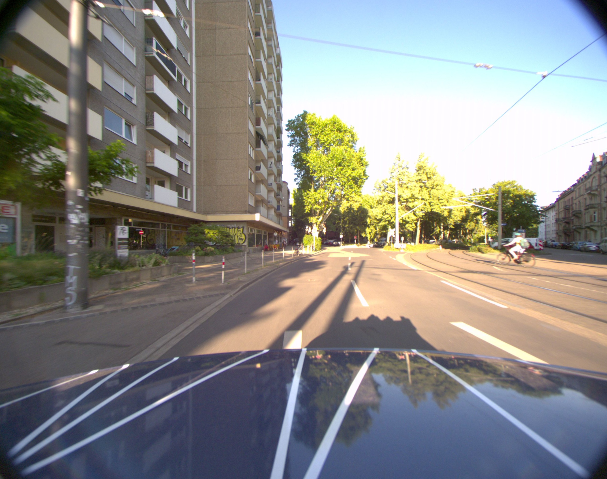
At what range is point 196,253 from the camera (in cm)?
1424

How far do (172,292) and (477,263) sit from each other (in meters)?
16.8

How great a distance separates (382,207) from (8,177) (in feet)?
122

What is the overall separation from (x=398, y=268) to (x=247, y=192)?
659 inches

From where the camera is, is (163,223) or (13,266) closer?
(13,266)

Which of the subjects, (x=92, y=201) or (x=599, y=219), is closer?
(x=92, y=201)

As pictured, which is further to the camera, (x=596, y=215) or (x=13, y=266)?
(x=596, y=215)

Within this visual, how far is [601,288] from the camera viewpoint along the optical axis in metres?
6.92

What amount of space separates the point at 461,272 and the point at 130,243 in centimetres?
2447

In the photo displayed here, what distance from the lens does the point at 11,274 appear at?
4688mm

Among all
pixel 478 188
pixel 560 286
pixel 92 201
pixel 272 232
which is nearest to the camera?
pixel 560 286

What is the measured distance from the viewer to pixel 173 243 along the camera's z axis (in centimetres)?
2247

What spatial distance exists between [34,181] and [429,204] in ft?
138

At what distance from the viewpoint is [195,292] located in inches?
258

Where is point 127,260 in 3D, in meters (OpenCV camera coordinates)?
(-6.14, 0.65, 7.41)

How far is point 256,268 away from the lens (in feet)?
39.0

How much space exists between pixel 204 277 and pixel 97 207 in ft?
30.6

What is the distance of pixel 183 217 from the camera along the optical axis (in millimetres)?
18908

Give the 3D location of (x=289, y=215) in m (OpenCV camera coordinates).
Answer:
(-4.78, -8.20, 65.01)

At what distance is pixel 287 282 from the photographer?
28.3 feet

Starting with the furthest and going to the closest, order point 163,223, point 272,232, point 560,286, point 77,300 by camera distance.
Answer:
point 272,232, point 163,223, point 560,286, point 77,300

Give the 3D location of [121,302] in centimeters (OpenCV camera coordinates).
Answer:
(-467, 154, 542)

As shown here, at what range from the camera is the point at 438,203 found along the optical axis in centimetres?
3674
